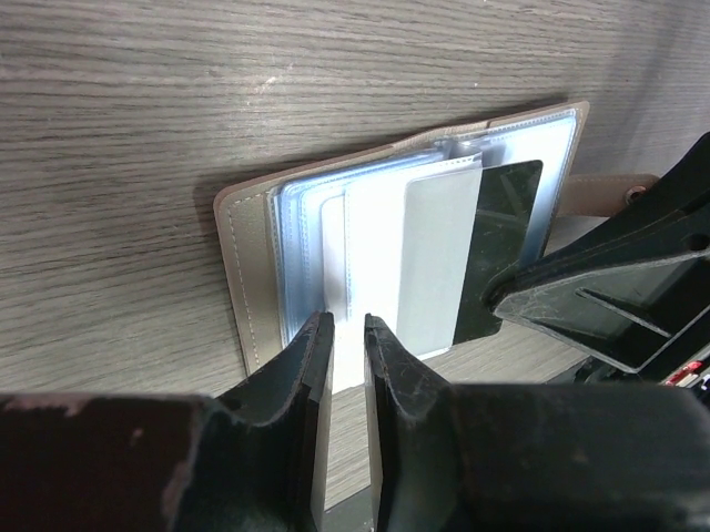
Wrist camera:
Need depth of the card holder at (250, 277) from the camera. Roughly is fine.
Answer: About 13 cm
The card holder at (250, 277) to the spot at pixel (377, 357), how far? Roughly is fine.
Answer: About 5 cm
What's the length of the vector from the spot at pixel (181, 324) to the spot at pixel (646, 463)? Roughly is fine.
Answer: About 12 cm
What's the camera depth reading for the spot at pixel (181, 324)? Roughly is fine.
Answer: About 13 cm
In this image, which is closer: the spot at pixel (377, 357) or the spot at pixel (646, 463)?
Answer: The spot at pixel (646, 463)
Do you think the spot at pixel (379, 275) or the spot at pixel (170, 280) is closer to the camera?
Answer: The spot at pixel (170, 280)
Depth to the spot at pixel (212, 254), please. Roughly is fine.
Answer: About 12 cm
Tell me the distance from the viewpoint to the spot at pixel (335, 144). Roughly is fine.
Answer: About 13 cm
